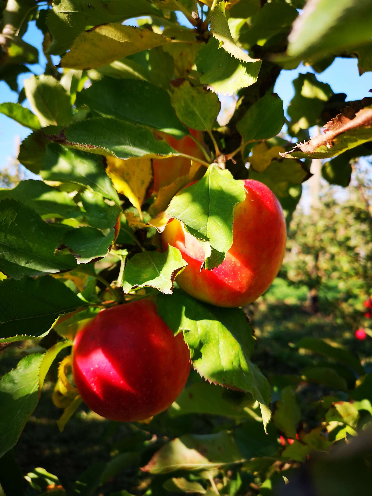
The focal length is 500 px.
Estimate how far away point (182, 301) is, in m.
0.320
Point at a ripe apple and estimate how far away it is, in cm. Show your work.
Pixel: (242, 254)
Endpoints: (188, 293), (280, 209)
Apparent size = √((280 - 188)² + (293 - 209)²) = 125 px
Physical size ≈ 7.8 cm
Distance from the camera = focal length × physical size / apparent size = 500 × 7.8 / 125 = 31.2 cm
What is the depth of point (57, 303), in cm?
32.4
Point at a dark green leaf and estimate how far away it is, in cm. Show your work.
Pixel: (216, 342)
Endpoints: (163, 294), (269, 399)
Apparent size = √((269 - 163)² + (399 - 294)²) = 149 px
Physical size ≈ 9.0 cm
Distance from the camera = focal length × physical size / apparent size = 500 × 9.0 / 149 = 30.2 cm
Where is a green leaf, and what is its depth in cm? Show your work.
Pixel: (115, 139)
Endpoints: (65, 132), (176, 152)
Apparent size = √((176 - 65)² + (152 - 132)²) = 113 px
Physical size ≈ 6.8 cm
Distance from the camera = focal length × physical size / apparent size = 500 × 6.8 / 113 = 30.1 cm
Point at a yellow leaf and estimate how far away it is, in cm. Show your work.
Pixel: (109, 45)
Endpoints: (62, 57), (164, 36)
Apparent size = √((164 - 62)² + (57 - 36)²) = 104 px
Physical size ≈ 6.4 cm
Distance from the camera = focal length × physical size / apparent size = 500 × 6.4 / 104 = 30.8 cm
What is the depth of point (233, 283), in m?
0.312
